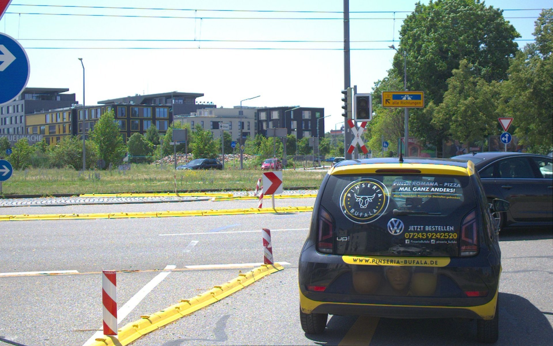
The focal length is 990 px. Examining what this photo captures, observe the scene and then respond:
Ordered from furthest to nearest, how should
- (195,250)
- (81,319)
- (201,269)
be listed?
1. (195,250)
2. (201,269)
3. (81,319)

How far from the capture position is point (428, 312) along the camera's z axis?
24.2 feet

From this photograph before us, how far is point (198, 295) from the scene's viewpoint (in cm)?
1058

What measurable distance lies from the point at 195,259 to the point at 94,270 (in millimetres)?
1671

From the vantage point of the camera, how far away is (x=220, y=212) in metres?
21.5

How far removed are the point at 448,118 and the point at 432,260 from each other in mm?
71164

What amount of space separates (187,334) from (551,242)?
9674mm

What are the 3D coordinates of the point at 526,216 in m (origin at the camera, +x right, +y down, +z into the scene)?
(4.30, 0.80, 16.88)

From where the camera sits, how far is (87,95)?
8.20 meters

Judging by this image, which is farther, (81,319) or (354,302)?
(81,319)

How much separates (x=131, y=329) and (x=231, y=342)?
818 mm

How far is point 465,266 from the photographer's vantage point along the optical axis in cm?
748

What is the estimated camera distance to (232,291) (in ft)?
35.0

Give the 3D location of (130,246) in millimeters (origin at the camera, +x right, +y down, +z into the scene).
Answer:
(-2271, 1203, 15565)

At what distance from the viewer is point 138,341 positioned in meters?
7.94

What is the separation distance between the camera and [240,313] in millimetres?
9485

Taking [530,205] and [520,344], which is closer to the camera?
[520,344]

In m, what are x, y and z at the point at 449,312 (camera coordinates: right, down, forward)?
(1.29, 1.05, 7.28)

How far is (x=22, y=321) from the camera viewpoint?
8.85 metres

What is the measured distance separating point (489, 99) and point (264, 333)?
2696 inches

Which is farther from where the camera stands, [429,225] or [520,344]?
[520,344]

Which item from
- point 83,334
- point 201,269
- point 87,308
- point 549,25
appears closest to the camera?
point 83,334

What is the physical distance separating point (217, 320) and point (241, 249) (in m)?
6.19
